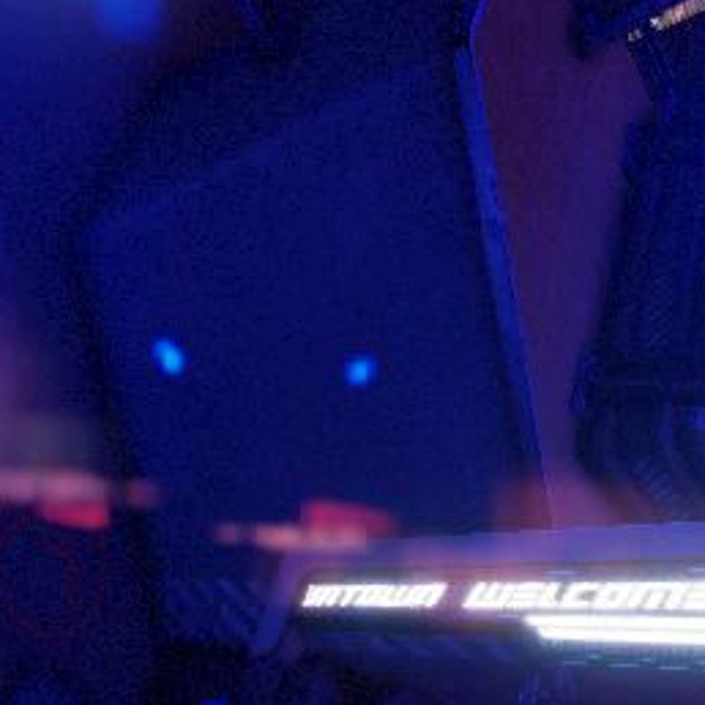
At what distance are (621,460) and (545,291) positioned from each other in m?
1.50

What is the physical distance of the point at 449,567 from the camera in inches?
235

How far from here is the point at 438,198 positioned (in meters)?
7.54

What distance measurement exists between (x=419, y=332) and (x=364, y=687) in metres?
3.91

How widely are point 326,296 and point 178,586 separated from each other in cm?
391

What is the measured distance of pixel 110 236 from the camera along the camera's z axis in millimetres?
9763

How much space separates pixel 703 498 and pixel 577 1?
15.1ft

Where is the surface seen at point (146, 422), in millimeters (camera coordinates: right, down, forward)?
(-2371, 810, 9746)

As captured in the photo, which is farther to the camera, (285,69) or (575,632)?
(285,69)

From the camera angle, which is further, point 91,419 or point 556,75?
point 91,419

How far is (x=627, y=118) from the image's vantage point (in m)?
9.77

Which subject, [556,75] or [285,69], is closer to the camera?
[556,75]

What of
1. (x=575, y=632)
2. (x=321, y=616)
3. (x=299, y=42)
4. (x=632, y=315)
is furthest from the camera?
(x=299, y=42)

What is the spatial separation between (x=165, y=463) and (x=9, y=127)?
4.07 m

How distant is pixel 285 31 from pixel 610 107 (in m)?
3.28

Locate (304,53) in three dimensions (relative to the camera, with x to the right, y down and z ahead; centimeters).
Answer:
(-57, -281, 927)

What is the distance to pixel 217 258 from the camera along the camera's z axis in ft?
29.2

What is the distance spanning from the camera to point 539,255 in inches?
302

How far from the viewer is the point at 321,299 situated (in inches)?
325

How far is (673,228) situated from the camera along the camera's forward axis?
8781 mm

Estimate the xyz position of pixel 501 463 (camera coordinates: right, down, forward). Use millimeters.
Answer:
(1155, 953, 7393)

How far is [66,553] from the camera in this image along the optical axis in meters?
9.12

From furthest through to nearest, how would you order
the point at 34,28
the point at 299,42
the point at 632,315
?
the point at 34,28 → the point at 299,42 → the point at 632,315
